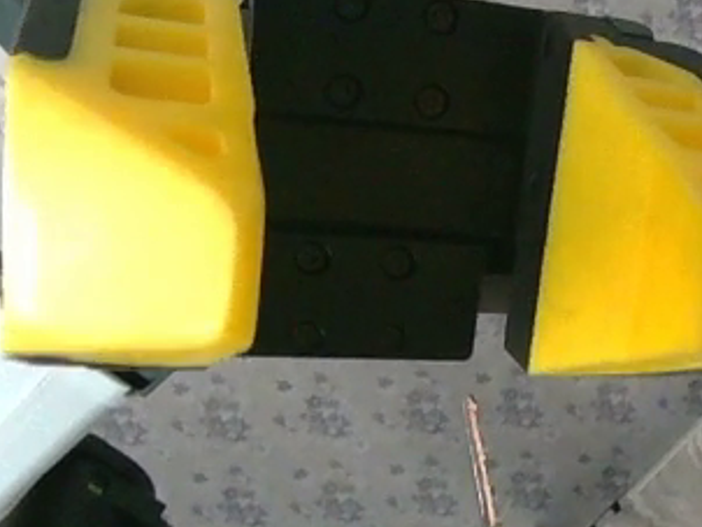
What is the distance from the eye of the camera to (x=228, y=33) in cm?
12.1

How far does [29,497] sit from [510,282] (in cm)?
34.9

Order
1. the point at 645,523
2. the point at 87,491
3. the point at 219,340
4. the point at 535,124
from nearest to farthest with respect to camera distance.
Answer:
1. the point at 219,340
2. the point at 535,124
3. the point at 87,491
4. the point at 645,523

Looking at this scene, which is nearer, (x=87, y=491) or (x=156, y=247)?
(x=156, y=247)

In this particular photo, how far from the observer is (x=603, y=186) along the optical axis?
0.131 meters

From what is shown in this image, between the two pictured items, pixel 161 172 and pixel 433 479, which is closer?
pixel 161 172

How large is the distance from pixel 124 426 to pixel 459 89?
708 mm

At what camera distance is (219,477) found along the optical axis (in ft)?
2.738

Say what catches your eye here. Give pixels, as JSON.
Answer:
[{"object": "key", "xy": [484, 470]}]

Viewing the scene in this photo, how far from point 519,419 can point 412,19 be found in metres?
0.695

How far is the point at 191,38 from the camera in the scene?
0.119m

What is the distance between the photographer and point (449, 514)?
0.846 metres

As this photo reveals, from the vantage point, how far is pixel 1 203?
2.518 feet

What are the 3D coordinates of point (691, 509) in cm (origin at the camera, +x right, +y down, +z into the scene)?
(26.2, 19.1, 67.0)

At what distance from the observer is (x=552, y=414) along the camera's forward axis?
2.670 ft

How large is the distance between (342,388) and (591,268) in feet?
2.234

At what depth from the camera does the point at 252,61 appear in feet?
0.523

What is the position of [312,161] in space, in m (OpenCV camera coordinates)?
(-0.006, -0.018, 0.166)
